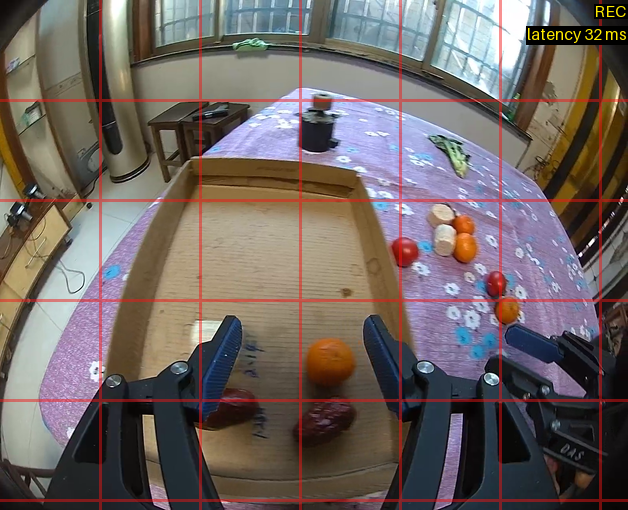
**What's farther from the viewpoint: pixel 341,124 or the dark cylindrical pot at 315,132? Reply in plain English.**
Pixel 341,124 is more distant.

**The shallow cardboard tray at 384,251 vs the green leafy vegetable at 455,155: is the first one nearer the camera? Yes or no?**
Yes.

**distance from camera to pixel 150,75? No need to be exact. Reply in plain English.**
Looks like 112cm.

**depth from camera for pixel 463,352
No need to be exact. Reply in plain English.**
Estimated at 19cm.

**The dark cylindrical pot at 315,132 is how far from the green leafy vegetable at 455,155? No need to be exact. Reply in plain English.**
Just about 33cm.

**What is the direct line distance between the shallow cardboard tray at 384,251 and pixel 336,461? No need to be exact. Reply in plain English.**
18cm or so.

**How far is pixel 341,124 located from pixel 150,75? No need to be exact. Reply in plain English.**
171cm or so.

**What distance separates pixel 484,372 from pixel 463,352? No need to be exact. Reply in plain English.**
approx 4cm

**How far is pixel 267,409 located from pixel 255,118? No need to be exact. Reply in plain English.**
Around 47cm.

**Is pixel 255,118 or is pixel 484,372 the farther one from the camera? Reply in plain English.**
Pixel 255,118 lies farther out.

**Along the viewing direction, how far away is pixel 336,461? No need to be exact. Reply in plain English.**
It's roughly 12cm from the lens.

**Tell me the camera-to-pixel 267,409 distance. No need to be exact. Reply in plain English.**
That's 14cm.

